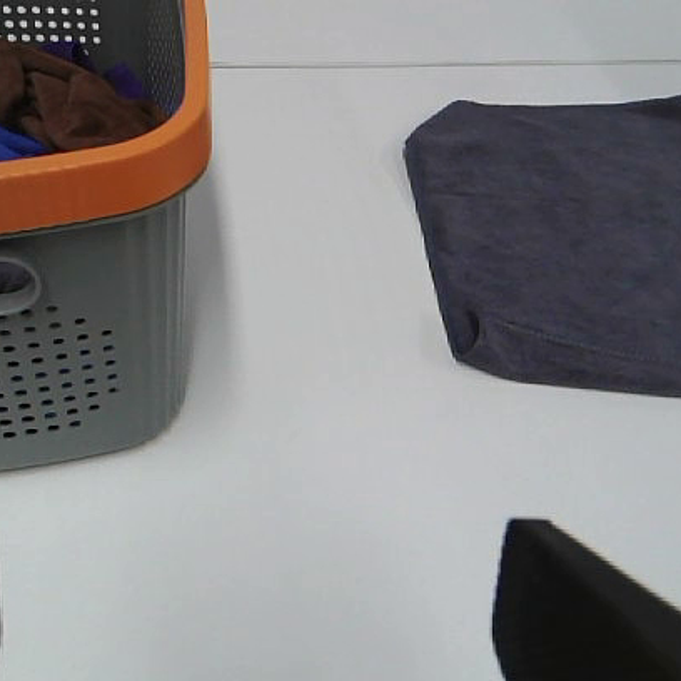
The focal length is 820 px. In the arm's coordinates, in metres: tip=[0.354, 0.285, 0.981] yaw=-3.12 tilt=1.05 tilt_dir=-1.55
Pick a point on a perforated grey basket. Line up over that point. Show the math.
Perforated grey basket: pixel (60, 368)
Going straight down, the gripper lands: below the picture
Error right in the picture: about -0.077 m
Error up in the picture: about 0.179 m
Picture right, in the arm's axes = (cos(yaw), sin(yaw)) = (cos(-3.12), sin(-3.12)) = (-1.000, -0.022)
Picture up, in the arm's axes = (-sin(yaw), cos(yaw)) = (0.022, -1.000)
Move = error right * picture right + error up * picture up = -0.077 * (-1.000, -0.022) + 0.179 * (0.022, -1.000) = (0.081, -0.177) m
New position = tip + move = (0.354, 0.285) + (0.081, -0.177) = (0.435, 0.108) m
Distance to move = sqrt(0.081^2 + (-0.177)^2) = 0.195 m
Lined up already (within 0.02 m)? 0.195 >= 0.02, so no
